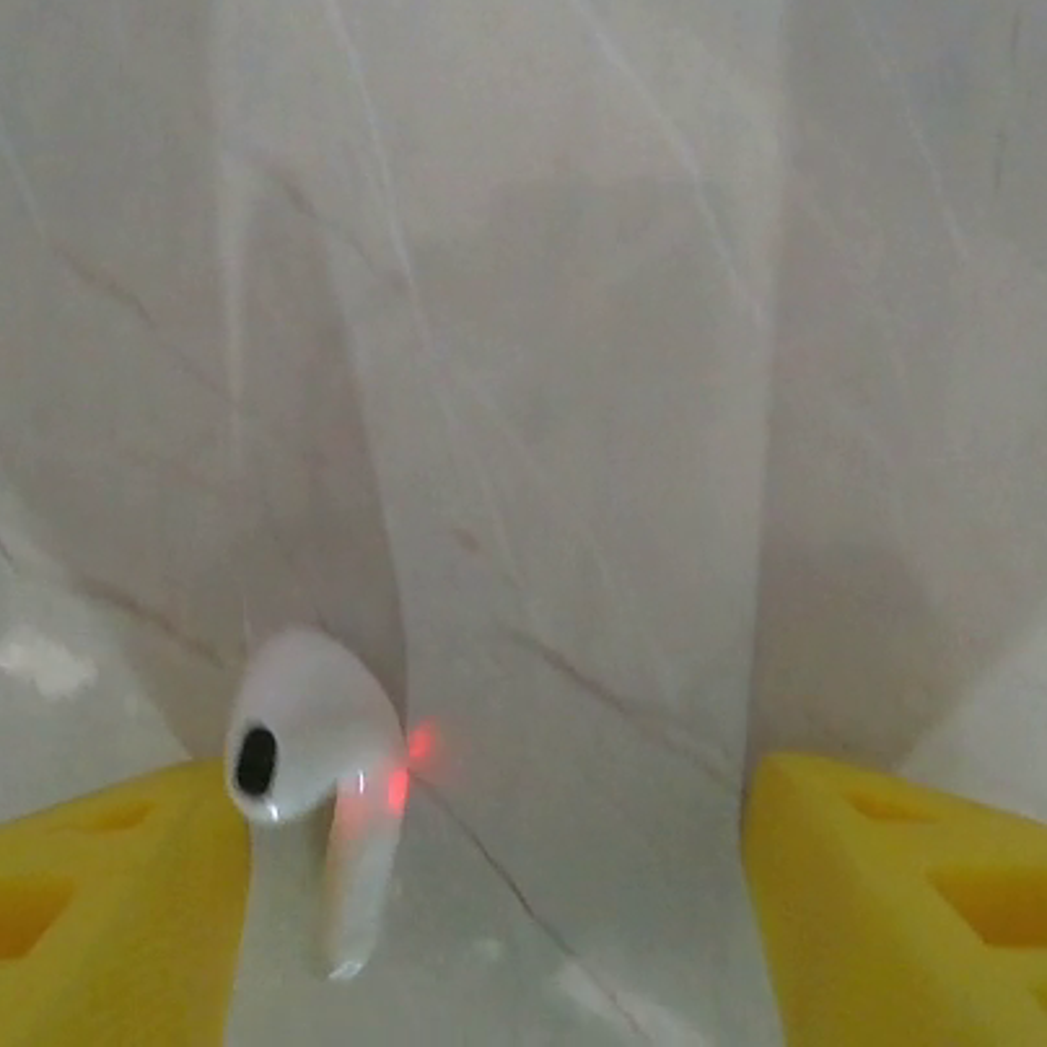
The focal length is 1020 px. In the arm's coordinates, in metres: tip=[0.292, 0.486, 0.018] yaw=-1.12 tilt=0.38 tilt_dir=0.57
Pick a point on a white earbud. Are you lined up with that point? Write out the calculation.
White earbud: pixel (317, 734)
Going straight down, the gripper lands at: (497, 807)
Gap right in the image: about -0.015 m
Gap up in the image: about 0.010 m
Image right, in the arm's axes = (cos(yaw), sin(yaw)) = (cos(-1.12), sin(-1.12)) = (0.436, -0.900)
Image up, in the arm's axes = (-sin(yaw), cos(yaw)) = (0.900, 0.436)
Move = gap right * image right + gap up * image up = -0.015 * (0.436, -0.900) + 0.010 * (0.900, 0.436) = (0.002, 0.018) m
New position = tip + move = (0.292, 0.486) + (0.002, 0.018) = (0.294, 0.504) m
Distance to move = sqrt(0.002^2 + 0.018^2) = 0.018 m
Lined up (within 0.02 m)? 0.018 < 0.02, so yes
